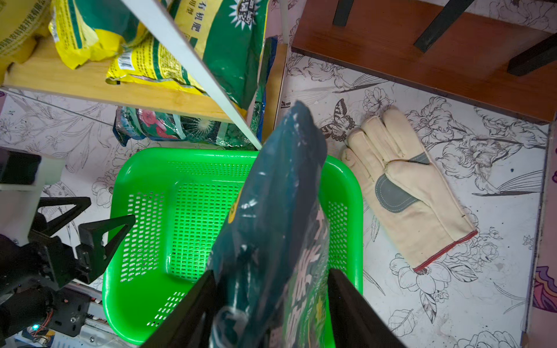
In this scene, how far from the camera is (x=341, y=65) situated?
1.278 feet

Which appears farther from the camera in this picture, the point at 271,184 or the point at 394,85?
the point at 394,85

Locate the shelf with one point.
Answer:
(60,81)

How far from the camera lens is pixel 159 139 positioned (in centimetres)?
32.9

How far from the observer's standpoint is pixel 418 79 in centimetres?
35.9

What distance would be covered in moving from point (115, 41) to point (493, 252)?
1.858ft

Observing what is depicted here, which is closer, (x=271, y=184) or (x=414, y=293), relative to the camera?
(x=271, y=184)

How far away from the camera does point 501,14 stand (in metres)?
0.37

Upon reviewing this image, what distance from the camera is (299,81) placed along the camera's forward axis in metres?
0.40

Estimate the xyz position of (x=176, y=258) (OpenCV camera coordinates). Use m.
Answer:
(-0.189, 0.160, 0.381)

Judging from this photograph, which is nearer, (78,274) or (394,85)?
(78,274)

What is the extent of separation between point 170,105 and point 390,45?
0.40 meters

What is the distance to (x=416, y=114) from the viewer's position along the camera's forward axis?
0.37 metres

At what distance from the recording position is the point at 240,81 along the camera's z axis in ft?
0.54

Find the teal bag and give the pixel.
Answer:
(280, 196)

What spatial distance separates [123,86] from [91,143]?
1.118ft

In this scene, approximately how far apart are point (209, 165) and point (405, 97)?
0.38 m

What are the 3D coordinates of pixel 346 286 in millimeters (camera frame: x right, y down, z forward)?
(27, 40, 72)

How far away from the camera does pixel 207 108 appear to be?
0.610 ft

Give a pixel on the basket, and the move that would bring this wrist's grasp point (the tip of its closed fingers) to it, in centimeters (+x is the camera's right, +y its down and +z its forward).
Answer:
(136, 162), offset (-21.7, -6.2, 21.3)
